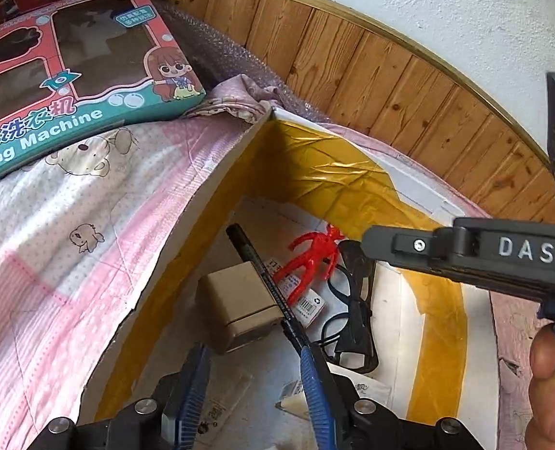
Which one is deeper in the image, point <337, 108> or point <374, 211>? It's point <337, 108>.
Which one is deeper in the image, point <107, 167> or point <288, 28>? It's point <288, 28>.
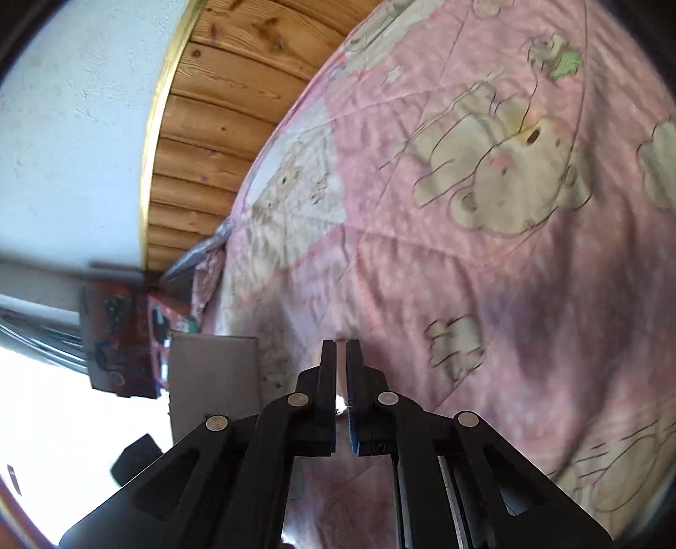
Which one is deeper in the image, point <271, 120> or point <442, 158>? It's point <271, 120>.
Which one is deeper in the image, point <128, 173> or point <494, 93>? It's point <128, 173>.
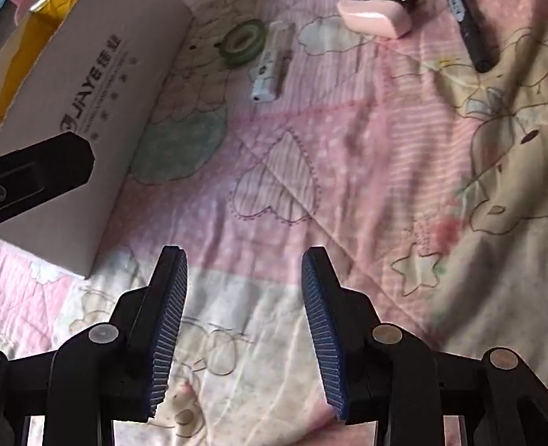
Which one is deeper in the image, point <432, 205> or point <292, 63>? It's point <292, 63>.
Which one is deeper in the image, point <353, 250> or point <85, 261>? It's point <85, 261>.
